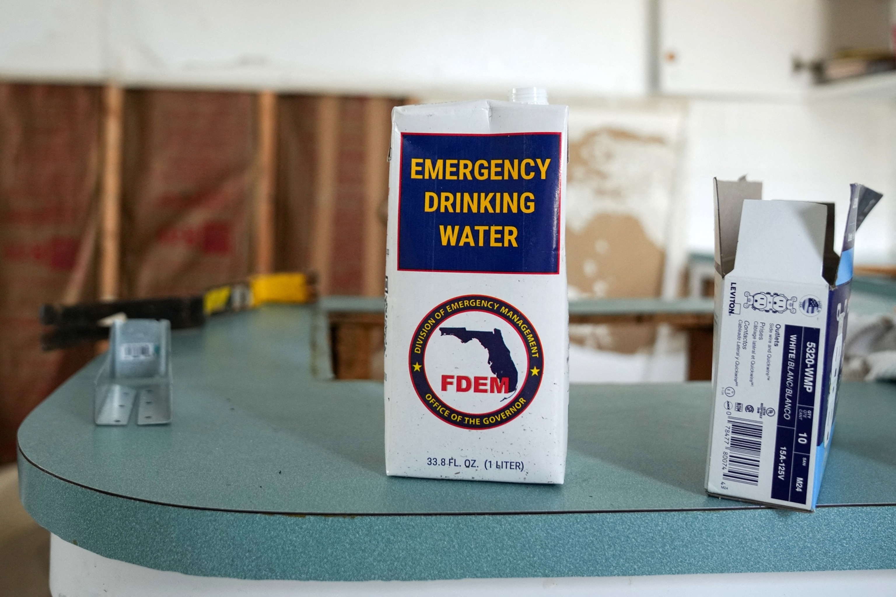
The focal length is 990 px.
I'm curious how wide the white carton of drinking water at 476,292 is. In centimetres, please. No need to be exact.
10 cm.
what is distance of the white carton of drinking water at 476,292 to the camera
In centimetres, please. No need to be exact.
54 cm.
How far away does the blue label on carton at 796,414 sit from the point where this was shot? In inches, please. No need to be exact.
20 in.
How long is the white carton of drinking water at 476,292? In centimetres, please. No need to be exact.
20 cm.
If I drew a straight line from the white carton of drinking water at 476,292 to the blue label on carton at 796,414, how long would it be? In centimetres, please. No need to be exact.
18 cm.
